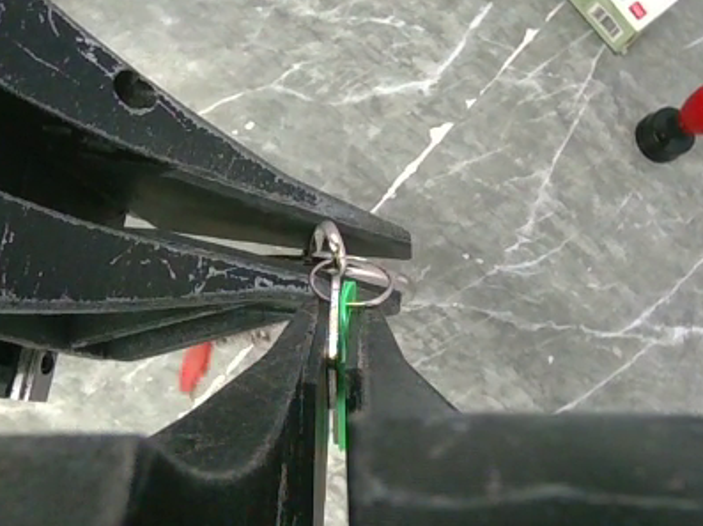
Q: How far does the spot at pixel (229,332) lie from the point of view of this shot? [centimeters]
A: 18.9 centimetres
Q: how much further back is the spot at pixel (643,197) compared to the spot at pixel (82,346)
[centimeters]
A: 35.7 centimetres
Q: Please report the distance between the lens and the spot at pixel (599,78). [centimeters]
A: 54.4 centimetres
Q: What's the length of the vector from the spot at pixel (487,216) to the spot at pixel (484,298)? [centimeters]
A: 5.9 centimetres
Q: Let me know the depth of the spot at pixel (487,216). [centimeters]
A: 49.7 centimetres
